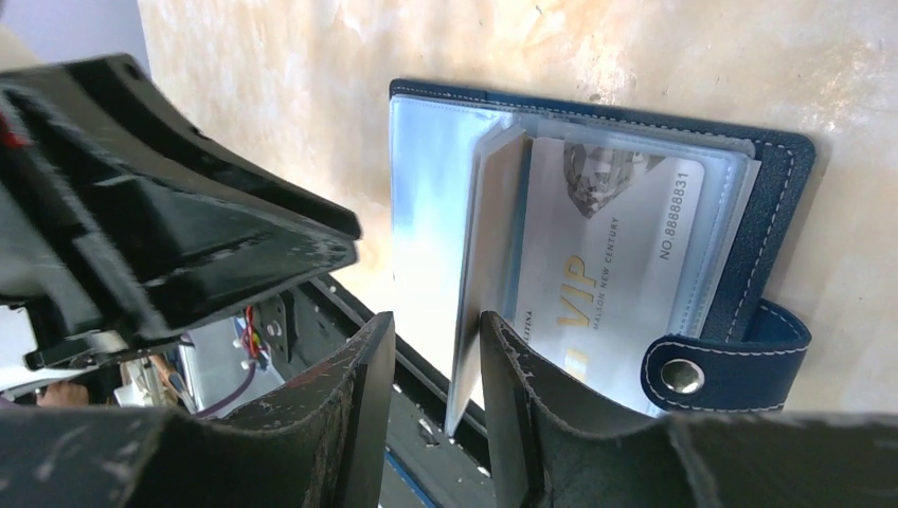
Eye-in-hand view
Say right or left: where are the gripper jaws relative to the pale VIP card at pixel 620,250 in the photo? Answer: left
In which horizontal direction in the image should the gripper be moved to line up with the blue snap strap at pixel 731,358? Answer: right
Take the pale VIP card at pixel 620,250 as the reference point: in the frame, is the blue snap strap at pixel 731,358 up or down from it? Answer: down
